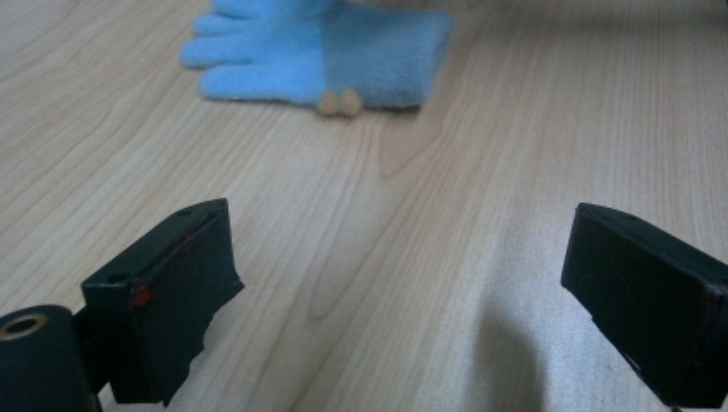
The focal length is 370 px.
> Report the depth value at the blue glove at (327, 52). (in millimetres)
Looks like 166 millimetres.
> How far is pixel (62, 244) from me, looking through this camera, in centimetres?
I'd estimate 13.0 centimetres.
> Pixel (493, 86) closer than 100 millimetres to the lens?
nope
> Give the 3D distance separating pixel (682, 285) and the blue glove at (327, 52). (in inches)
That's roughly 5.9 inches.
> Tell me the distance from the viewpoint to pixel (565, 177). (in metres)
About 0.140 metres from the camera.
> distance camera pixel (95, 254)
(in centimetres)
Roughly 12.8 centimetres.
